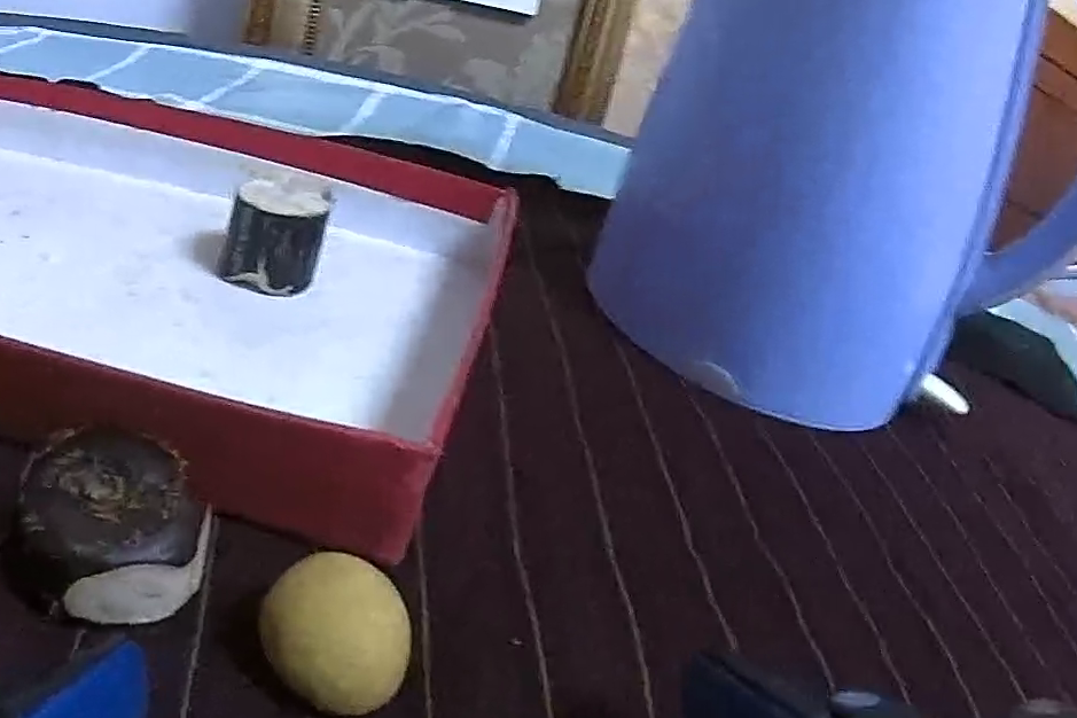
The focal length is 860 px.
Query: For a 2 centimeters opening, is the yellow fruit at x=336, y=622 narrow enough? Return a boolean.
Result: false
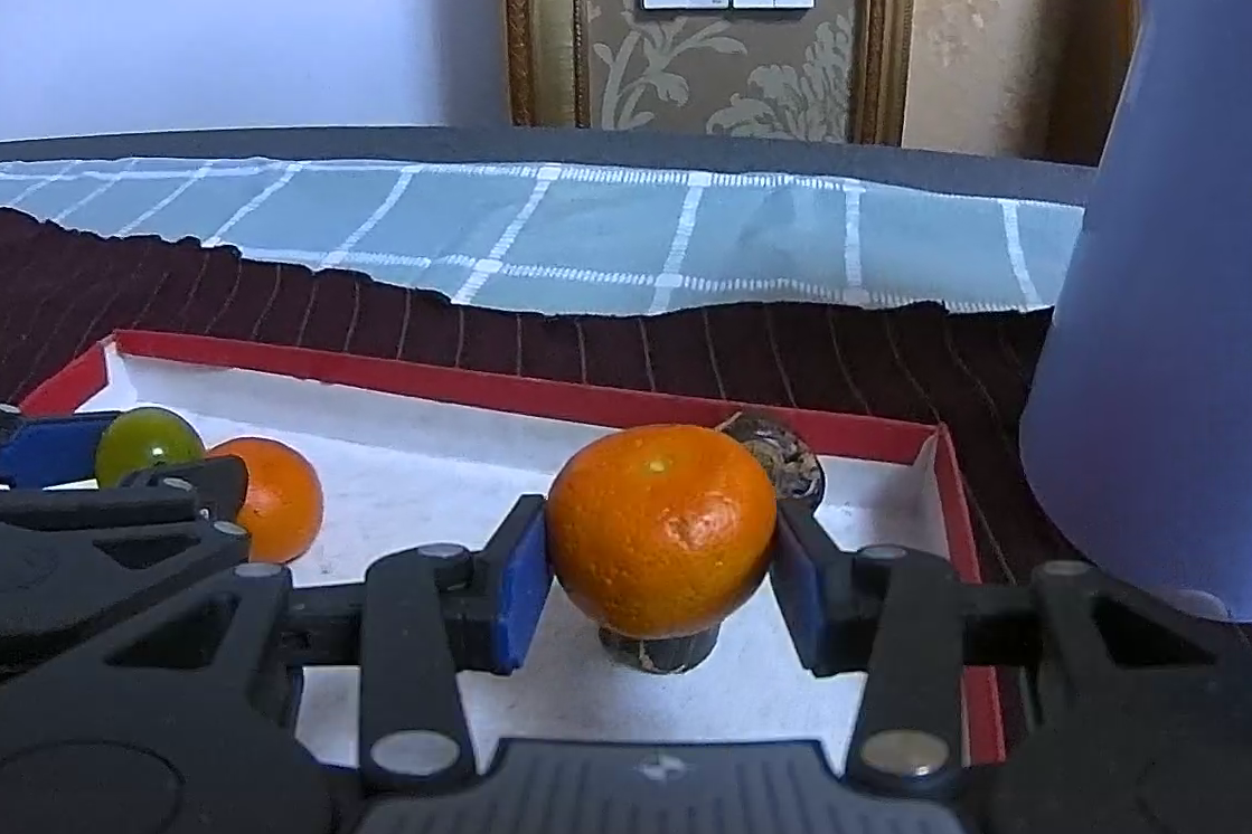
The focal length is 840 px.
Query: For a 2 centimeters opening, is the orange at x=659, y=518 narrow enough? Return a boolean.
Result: false
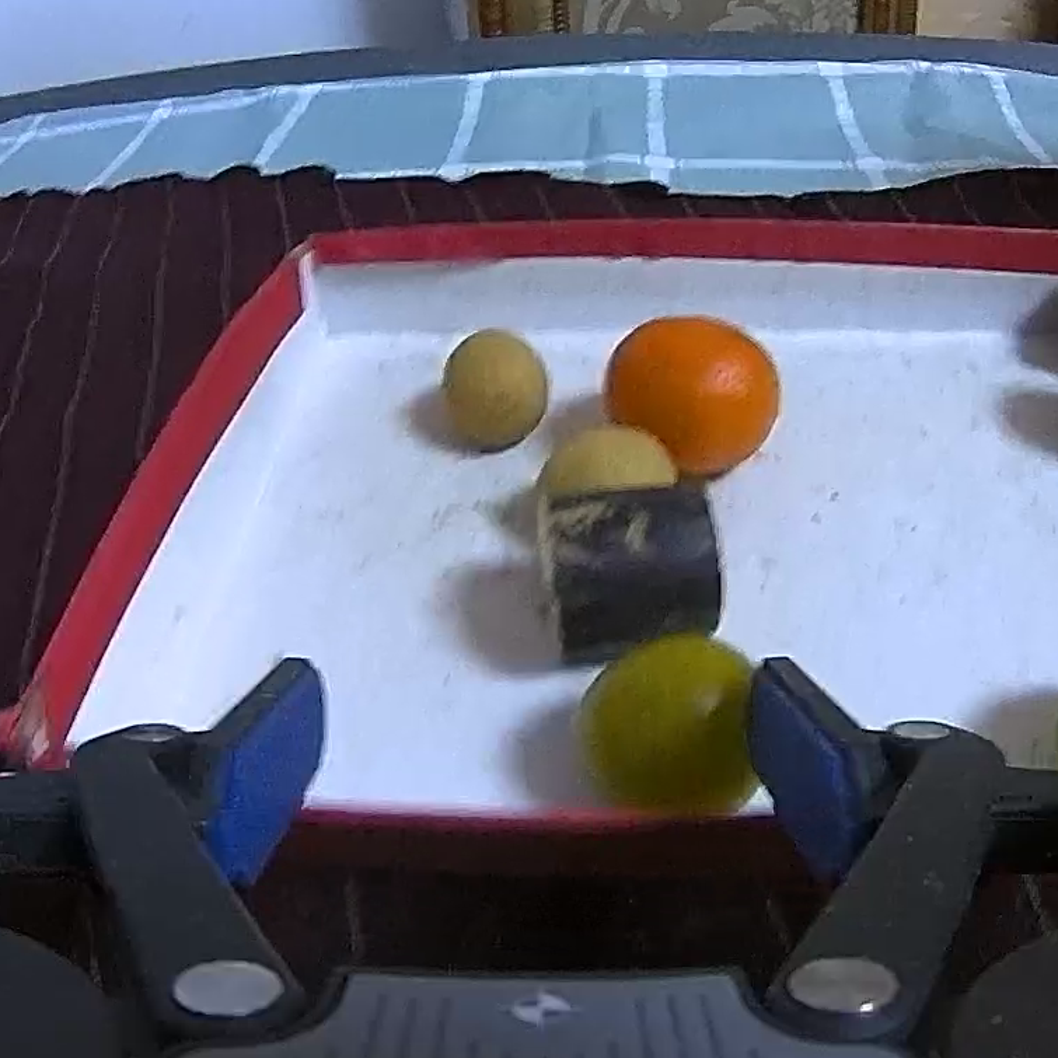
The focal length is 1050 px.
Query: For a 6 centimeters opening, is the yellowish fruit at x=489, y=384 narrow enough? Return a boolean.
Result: true
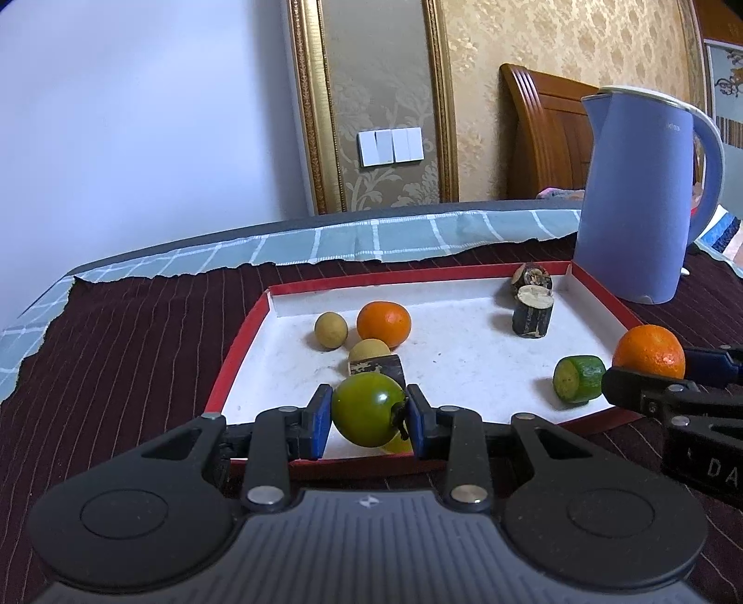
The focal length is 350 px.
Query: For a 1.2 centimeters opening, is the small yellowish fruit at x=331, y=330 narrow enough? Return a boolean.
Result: false
